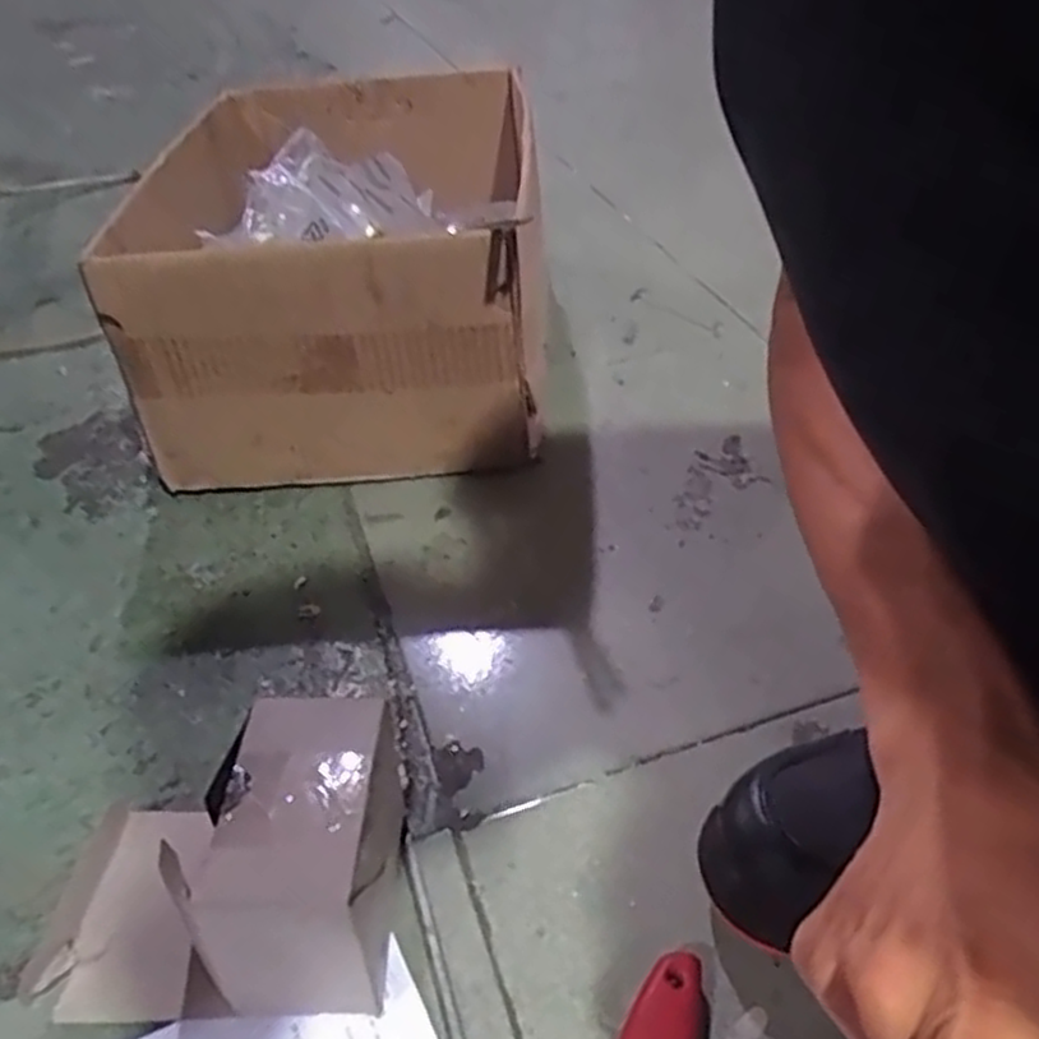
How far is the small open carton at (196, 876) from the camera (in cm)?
43.7
